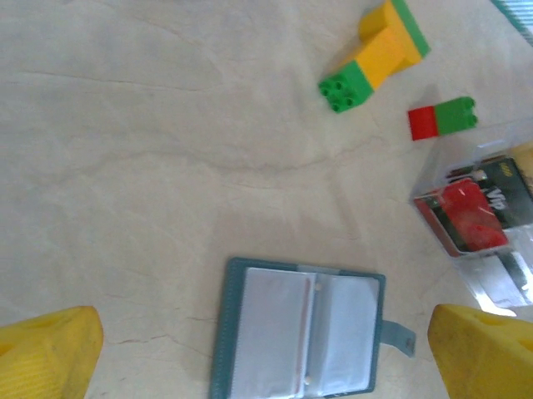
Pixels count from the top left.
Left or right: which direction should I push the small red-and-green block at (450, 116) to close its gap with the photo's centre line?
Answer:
left
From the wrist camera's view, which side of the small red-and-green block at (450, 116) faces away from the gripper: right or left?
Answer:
right
